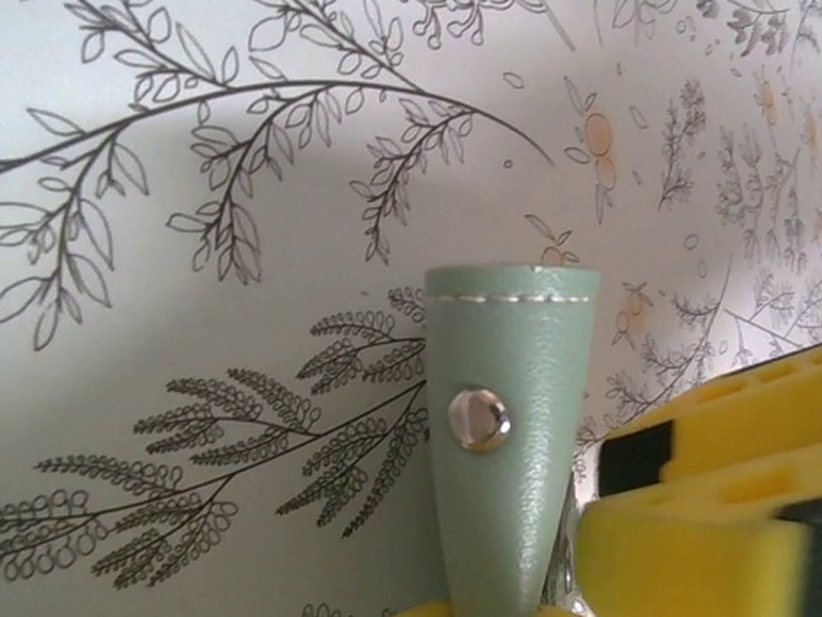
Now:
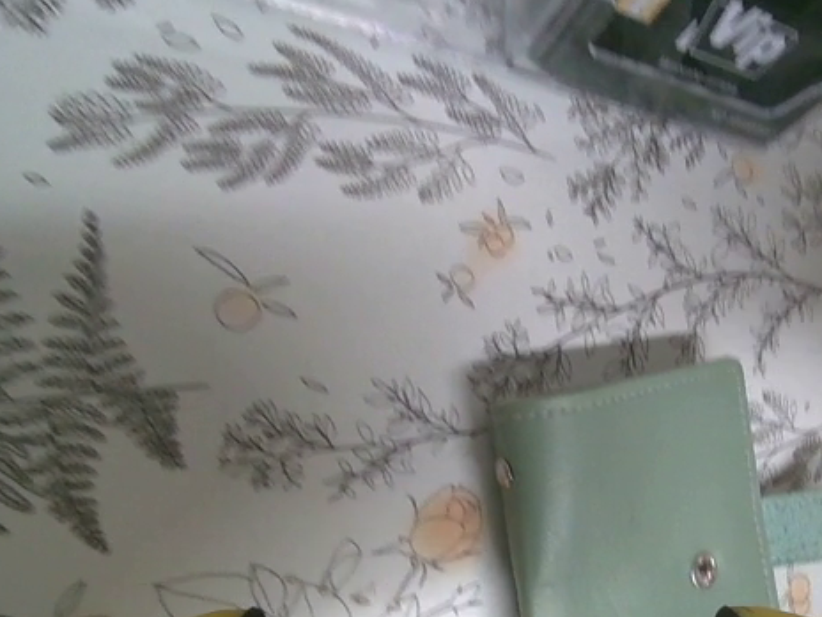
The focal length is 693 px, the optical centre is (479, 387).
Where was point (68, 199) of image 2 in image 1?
out of view
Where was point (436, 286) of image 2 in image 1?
out of view
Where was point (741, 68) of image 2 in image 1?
out of view
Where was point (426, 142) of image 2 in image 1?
out of view
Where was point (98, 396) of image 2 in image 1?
out of view
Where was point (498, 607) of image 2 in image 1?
out of view
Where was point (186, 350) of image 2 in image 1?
out of view
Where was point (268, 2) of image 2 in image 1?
out of view
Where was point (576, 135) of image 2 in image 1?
out of view
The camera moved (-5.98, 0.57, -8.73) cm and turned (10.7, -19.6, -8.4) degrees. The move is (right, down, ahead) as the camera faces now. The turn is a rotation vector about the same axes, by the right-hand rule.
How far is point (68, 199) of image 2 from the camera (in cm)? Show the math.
Same point in image 1: out of view, so can't triangulate
Depth by eye ≈ 12.5 cm
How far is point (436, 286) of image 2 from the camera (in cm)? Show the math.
Same point in image 1: out of view, so can't triangulate
Depth by eye ≈ 16.0 cm
